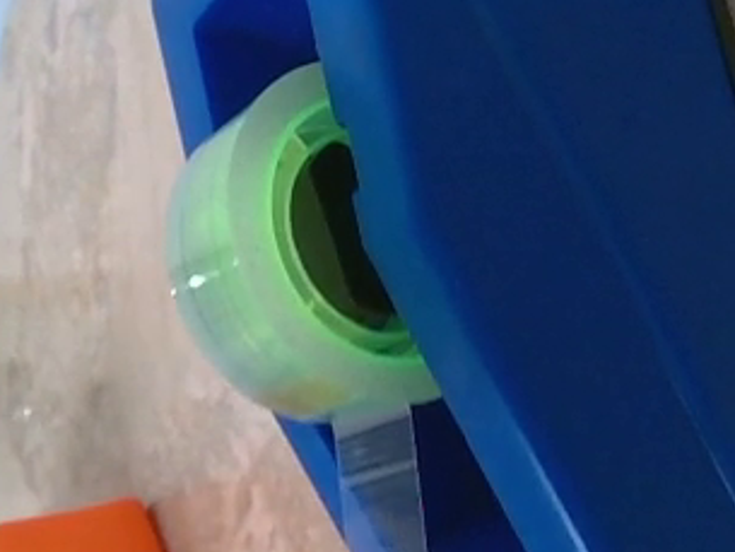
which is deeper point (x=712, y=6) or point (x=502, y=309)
Point (x=712, y=6) is the farther one.

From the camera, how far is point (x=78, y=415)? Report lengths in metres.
Depth: 0.410 metres.

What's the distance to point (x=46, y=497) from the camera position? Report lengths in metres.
Looks like 0.460 metres.

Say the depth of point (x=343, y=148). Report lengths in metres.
The camera is 0.118 metres from point (x=343, y=148).

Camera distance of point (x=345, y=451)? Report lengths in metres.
0.128 metres.

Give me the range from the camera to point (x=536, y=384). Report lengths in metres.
Somewhere near 0.107 metres.

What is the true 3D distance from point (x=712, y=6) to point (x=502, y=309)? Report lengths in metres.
approx 0.066 metres

